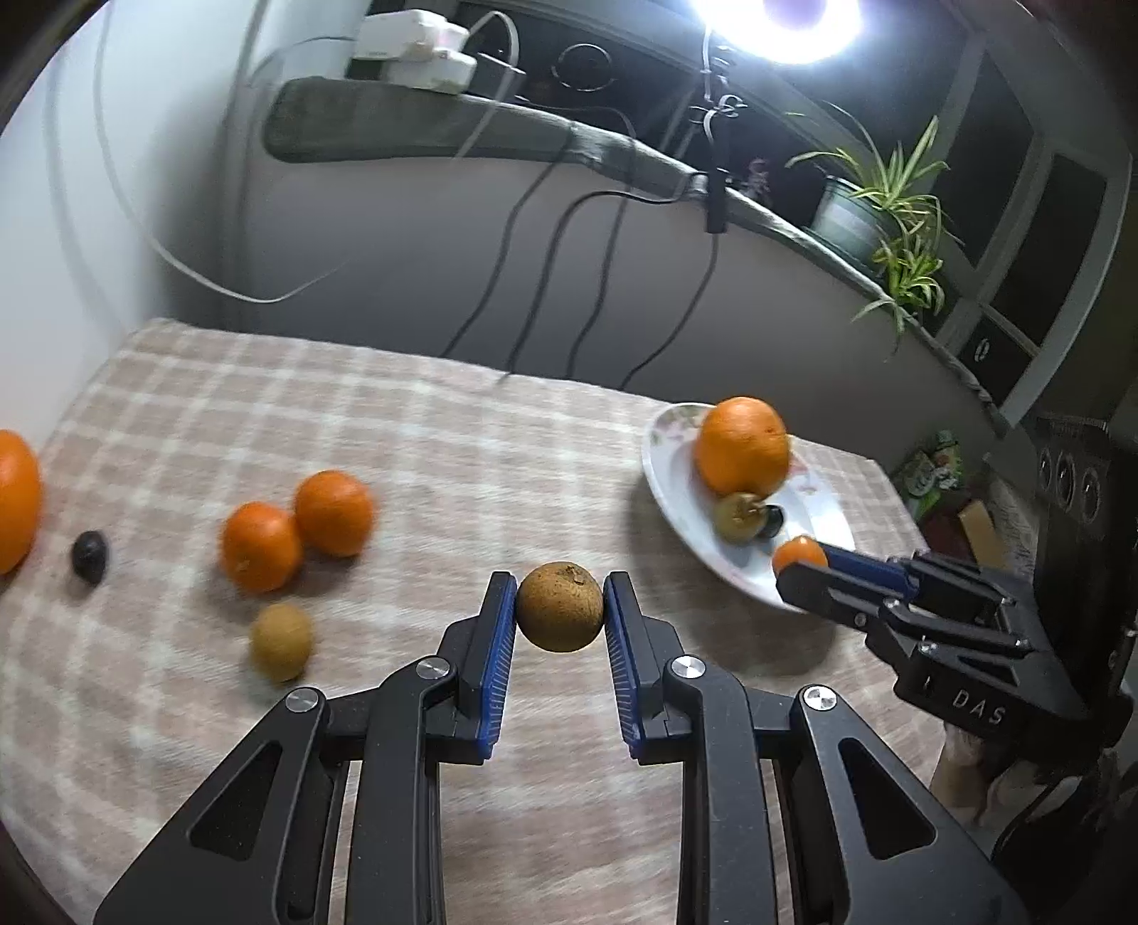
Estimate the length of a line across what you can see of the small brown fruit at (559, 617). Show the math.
Physical size: about 2.4 cm
Edge pixels: (559, 562), (559, 652)
Size in pixels = 652 - 562 = 90 px
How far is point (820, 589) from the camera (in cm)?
13.9
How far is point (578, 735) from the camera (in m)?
0.157
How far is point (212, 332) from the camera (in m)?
0.240
